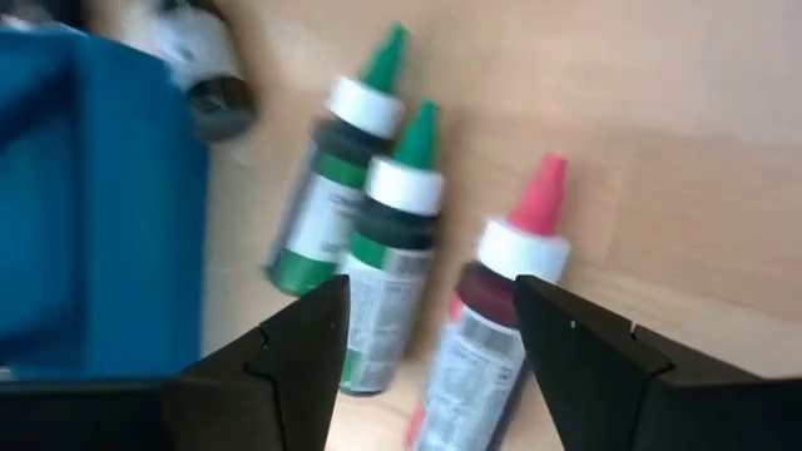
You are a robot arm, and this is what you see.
Straight-line distance, gripper fingertips to the red bottle? Measure in centimetres.
approximately 6.0 centimetres
